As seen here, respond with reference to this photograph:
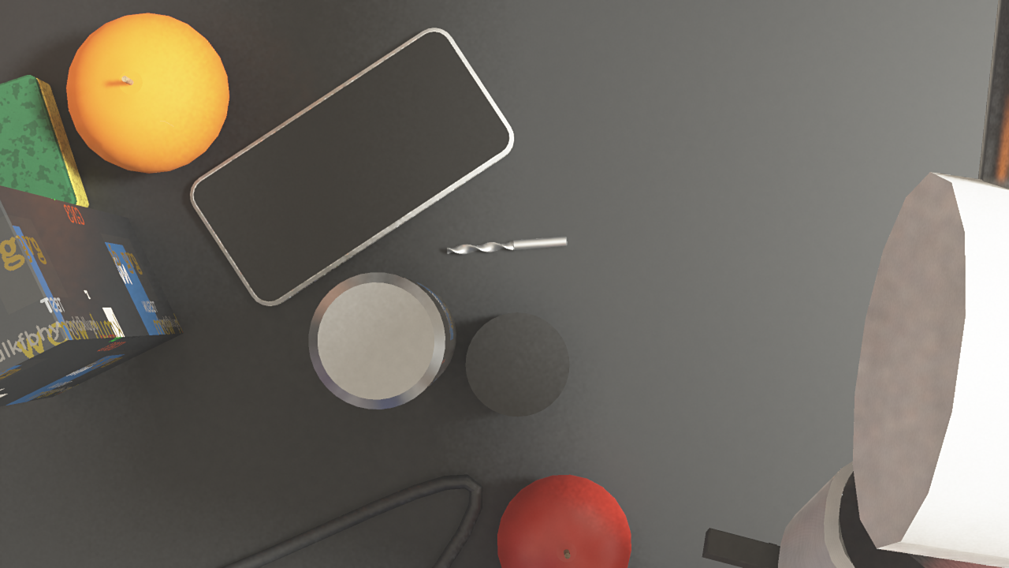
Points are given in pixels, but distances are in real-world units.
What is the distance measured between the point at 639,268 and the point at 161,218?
22.8 cm

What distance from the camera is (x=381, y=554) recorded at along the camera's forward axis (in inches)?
28.10

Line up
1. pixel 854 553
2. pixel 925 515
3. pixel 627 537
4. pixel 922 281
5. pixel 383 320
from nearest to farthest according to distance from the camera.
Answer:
pixel 925 515 < pixel 922 281 < pixel 854 553 < pixel 383 320 < pixel 627 537

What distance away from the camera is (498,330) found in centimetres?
67.4

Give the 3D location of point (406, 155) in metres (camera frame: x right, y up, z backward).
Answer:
(-0.046, 0.060, -0.709)

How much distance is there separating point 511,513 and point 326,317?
0.147m

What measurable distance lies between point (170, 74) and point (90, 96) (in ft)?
0.119

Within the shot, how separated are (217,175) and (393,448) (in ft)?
0.500

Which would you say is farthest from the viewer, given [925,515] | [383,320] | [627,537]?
[627,537]

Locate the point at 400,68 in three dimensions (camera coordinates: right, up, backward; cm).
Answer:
(-4.9, 10.1, -71.0)

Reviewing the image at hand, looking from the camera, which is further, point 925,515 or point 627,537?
point 627,537

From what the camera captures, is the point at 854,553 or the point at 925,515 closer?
the point at 925,515

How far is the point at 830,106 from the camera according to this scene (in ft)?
2.354

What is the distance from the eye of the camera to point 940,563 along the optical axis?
0.438m

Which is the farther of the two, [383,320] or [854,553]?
[383,320]

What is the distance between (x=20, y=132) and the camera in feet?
2.269

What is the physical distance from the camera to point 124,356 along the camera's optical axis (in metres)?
0.687

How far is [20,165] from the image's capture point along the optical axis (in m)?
0.691

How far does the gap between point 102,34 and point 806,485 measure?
1.252ft

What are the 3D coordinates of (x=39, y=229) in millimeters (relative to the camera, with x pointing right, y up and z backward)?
(-171, 20, -557)

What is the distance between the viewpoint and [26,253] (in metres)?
0.527

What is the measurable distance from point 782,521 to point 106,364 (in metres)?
0.321

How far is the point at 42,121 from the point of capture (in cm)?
69.2
